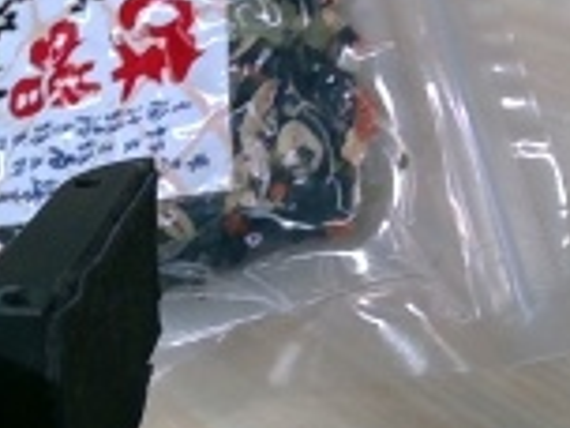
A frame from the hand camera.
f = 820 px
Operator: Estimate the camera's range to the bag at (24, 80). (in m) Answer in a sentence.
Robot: The bag at (24, 80) is at a depth of 0.199 m.
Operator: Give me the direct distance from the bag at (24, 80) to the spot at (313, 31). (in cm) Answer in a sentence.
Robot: Between the bag at (24, 80) and the spot at (313, 31), the distance is 7.1 cm.
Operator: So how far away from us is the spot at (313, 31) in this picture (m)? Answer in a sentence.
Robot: The distance between the lens and the spot at (313, 31) is 0.190 m.
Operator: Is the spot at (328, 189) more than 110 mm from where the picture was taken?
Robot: yep
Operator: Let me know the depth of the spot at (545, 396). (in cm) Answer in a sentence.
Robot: The spot at (545, 396) sits 15.5 cm from the camera.
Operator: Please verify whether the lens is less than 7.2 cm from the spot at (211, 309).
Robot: nope
